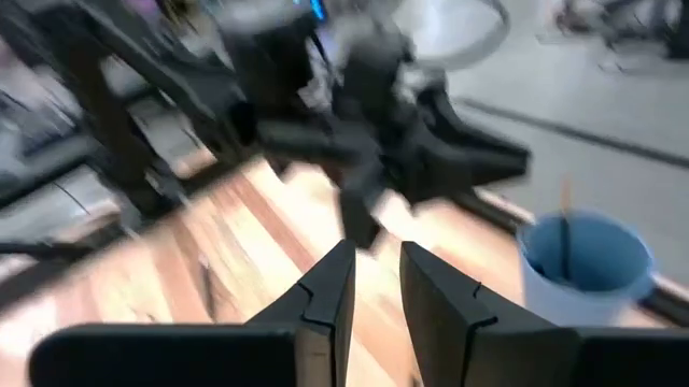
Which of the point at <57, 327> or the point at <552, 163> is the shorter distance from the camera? That's the point at <57, 327>.
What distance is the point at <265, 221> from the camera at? Estimated at 58.3cm.
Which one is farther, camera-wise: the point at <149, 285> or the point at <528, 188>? The point at <528, 188> is the more distant one.
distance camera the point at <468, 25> It's about 332.7cm away.
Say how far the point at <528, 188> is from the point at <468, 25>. It comes to 233.7cm.
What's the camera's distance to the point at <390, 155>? The depth is 22.5cm.
